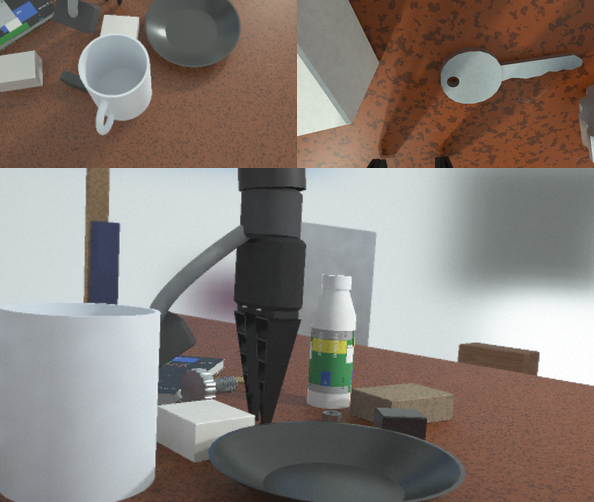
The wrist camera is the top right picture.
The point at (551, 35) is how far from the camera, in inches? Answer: Depth: 2.6 inches.
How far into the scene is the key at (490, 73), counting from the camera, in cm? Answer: 7.0 centimetres or so.
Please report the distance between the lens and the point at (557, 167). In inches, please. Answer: About 4.0 inches.
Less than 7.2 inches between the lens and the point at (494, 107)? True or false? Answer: True
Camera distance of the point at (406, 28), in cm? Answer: 6.5 centimetres from the camera.
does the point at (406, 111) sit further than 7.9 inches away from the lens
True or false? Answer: False
